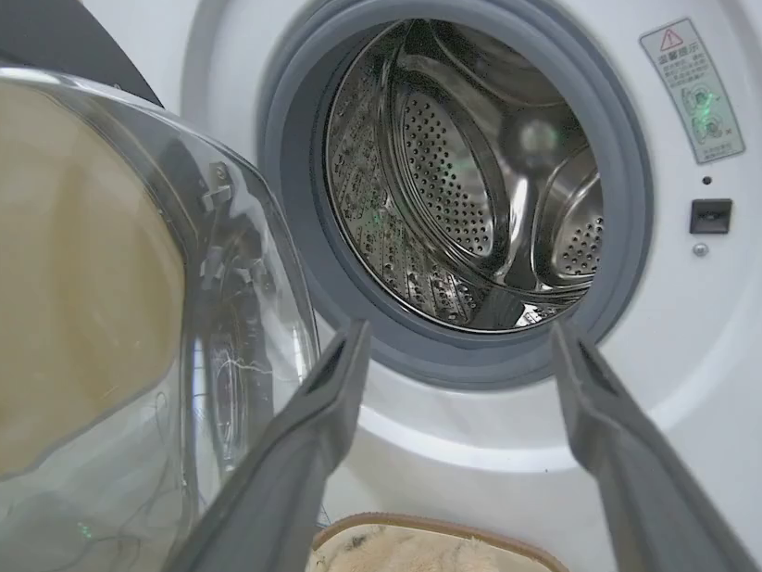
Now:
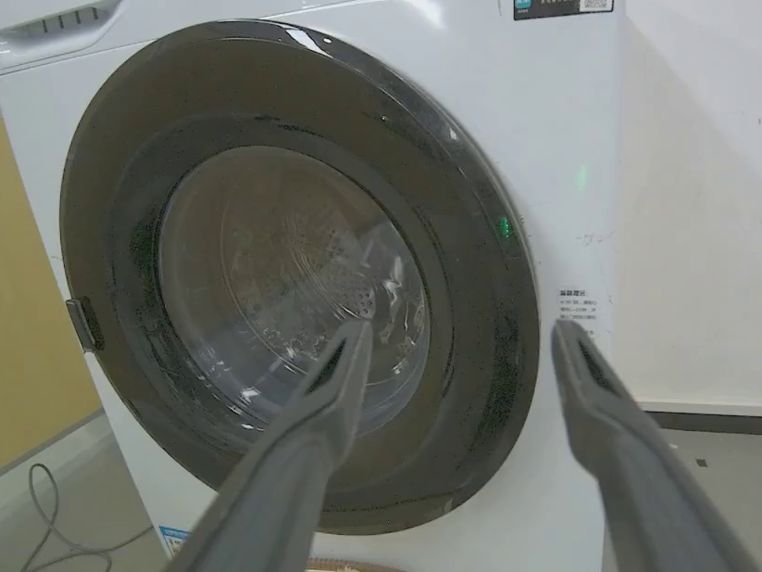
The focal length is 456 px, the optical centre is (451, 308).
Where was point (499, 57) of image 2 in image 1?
out of view
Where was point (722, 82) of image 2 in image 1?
out of view
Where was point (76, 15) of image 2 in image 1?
out of view
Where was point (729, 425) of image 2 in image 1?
out of view
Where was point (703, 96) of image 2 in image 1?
out of view
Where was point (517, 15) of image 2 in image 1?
out of view
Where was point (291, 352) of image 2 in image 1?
[412, 290]
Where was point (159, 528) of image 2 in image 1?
hidden
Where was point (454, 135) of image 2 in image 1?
out of view
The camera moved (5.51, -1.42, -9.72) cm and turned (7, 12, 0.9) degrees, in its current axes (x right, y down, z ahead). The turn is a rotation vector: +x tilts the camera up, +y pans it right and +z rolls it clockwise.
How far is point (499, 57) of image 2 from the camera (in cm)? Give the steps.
Match in image 1: out of view, so can't triangulate
Estimated depth ≈ 32.6 cm
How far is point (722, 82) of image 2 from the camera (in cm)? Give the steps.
Match in image 1: out of view, so can't triangulate
Estimated depth ≈ 70.6 cm
